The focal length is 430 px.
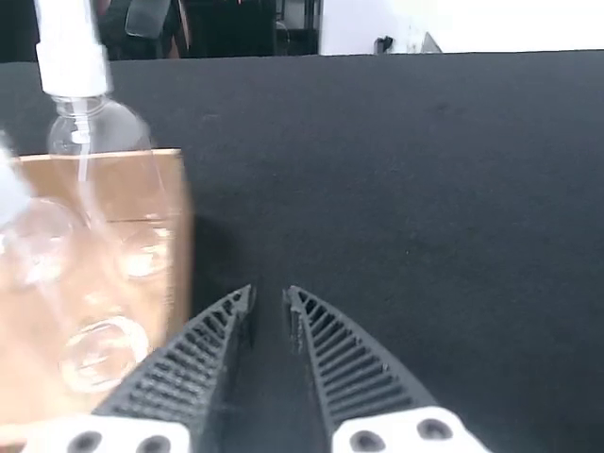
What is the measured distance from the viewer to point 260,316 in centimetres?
22.7

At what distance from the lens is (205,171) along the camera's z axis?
307 mm

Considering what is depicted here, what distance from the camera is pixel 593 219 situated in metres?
0.269

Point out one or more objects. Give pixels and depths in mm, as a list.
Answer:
- box (113, 203): 225 mm
- bottle (80, 104): 177 mm

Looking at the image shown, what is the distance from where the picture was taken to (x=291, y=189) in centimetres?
29.4

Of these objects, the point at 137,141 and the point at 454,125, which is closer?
the point at 137,141

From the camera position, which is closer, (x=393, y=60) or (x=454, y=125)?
(x=454, y=125)

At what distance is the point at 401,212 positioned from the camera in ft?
0.915

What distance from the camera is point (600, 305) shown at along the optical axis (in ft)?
0.729

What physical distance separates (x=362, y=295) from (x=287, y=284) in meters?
0.042

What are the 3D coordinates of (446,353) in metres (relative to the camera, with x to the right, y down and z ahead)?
(0.074, 0.065, 0.212)

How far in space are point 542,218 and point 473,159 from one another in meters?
0.066

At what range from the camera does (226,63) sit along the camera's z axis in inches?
15.98

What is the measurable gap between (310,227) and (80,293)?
0.444ft

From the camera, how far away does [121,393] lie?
8.5 cm

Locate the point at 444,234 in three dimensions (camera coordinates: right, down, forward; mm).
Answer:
(91, 8, 264)

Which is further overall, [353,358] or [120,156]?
[120,156]

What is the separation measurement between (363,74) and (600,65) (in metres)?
0.227
